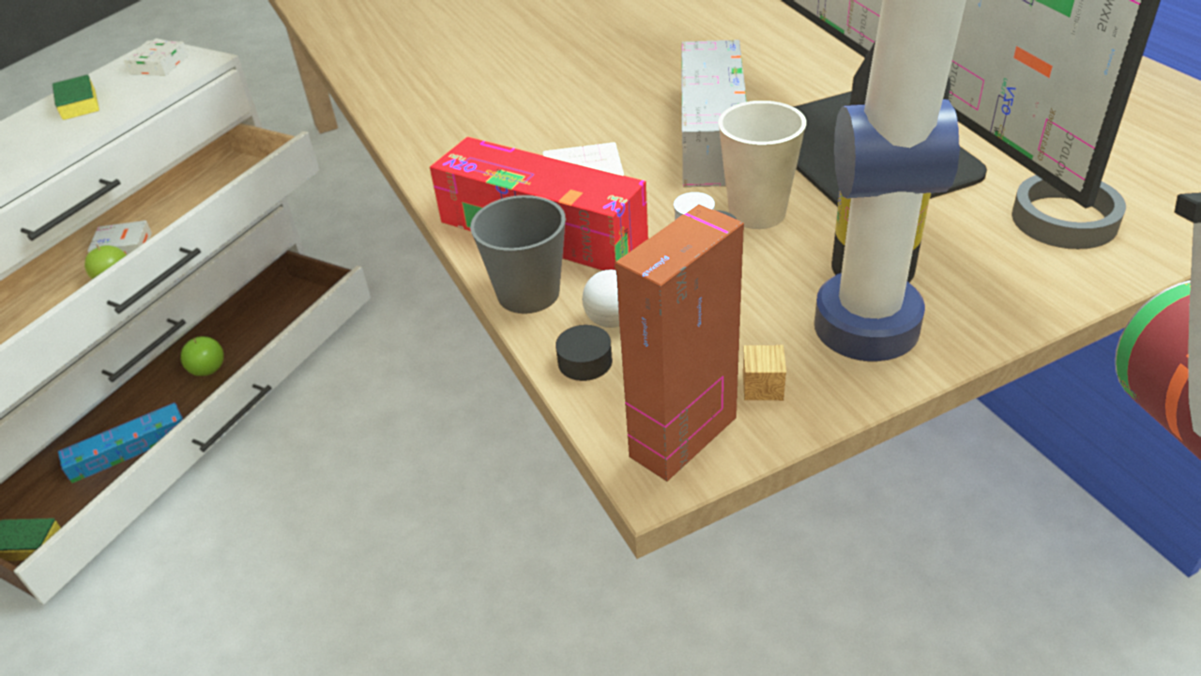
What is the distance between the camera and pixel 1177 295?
33.3 centimetres

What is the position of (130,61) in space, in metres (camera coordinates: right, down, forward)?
(-0.827, -0.487, 1.684)

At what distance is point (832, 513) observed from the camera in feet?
4.953

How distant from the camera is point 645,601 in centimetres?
141.3

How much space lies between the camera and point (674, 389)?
25.94 inches

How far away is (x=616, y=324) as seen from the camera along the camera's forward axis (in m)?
0.829

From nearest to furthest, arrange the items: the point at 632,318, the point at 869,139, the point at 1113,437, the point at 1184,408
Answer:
the point at 1184,408 → the point at 632,318 → the point at 869,139 → the point at 1113,437

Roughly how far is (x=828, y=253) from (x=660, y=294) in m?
0.365

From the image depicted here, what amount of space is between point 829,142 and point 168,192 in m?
1.275

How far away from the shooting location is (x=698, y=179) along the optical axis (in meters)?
1.002

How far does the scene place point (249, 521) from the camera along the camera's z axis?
1.576 metres

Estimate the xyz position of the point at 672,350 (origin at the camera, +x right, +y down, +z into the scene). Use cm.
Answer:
(4.8, 0.8, 63.4)

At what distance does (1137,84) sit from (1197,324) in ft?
3.240

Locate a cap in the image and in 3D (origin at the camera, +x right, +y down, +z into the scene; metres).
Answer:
(584,352), at (-0.014, 0.012, 0.794)

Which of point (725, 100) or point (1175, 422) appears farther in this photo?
point (725, 100)

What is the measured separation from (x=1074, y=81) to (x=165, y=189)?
1.552m

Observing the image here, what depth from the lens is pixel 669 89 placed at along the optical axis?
117.5 cm

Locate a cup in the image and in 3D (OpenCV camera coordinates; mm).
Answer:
(527, 267), at (-63, -61, 826)

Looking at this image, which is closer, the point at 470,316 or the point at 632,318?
the point at 632,318
